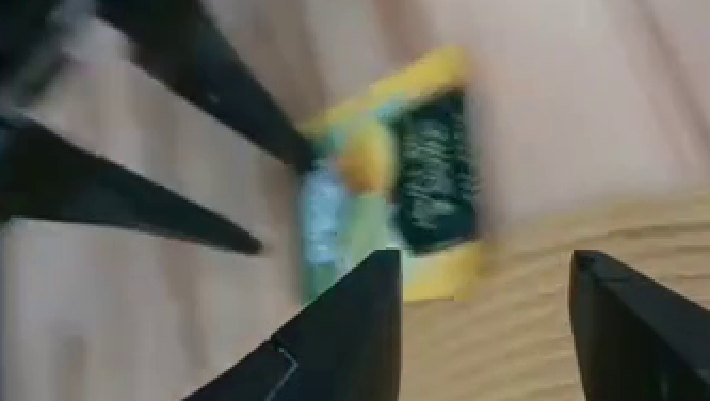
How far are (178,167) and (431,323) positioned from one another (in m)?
0.152

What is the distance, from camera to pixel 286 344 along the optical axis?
7.6cm

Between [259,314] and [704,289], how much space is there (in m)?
0.152

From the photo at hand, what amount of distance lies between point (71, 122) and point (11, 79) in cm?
21.7

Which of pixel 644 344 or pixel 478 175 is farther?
pixel 478 175

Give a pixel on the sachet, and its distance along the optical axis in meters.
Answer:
(395, 175), 0.205 meters

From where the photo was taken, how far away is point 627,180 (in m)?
0.153

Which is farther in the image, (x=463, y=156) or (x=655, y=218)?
(x=463, y=156)

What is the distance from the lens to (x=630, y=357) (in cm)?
8.2

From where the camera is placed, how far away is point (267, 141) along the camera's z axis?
230 millimetres

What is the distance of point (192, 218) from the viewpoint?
208mm

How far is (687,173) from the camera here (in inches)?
5.64

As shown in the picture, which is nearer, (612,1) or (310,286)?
(612,1)

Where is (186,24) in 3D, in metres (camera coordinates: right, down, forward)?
(-0.049, -0.052, 0.209)

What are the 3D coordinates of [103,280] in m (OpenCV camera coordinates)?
(-0.114, 0.036, 0.335)

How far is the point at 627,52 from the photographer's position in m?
0.156

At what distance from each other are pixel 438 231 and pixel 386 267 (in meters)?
0.095

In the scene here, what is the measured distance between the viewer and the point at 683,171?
0.144 metres
